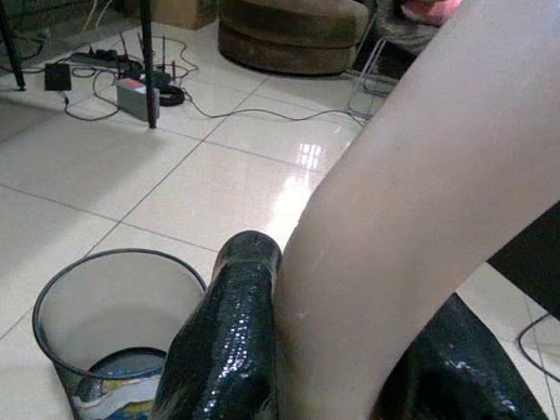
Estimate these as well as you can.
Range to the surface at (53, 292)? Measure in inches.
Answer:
24.3 inches
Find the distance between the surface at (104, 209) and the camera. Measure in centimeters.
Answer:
113.2 centimeters
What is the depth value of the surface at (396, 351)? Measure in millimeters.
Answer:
60 millimeters
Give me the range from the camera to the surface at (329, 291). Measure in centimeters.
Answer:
6.1 centimeters
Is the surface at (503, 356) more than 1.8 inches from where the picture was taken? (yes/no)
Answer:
yes
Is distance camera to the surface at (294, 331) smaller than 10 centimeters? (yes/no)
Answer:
yes
